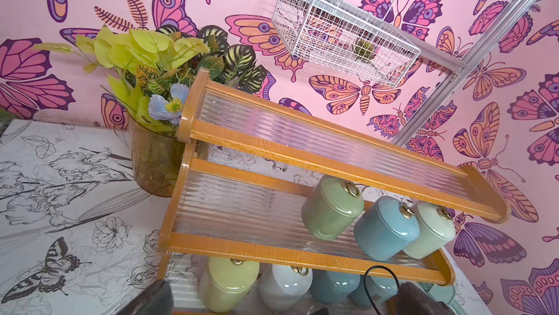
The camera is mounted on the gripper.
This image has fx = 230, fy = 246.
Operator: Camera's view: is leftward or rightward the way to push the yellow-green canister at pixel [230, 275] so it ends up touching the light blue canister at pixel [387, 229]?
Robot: Rightward.
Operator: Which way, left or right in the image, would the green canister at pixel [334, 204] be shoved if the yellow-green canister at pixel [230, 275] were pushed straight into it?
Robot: Right.
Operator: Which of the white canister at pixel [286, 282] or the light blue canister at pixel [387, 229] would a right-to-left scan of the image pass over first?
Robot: The light blue canister.
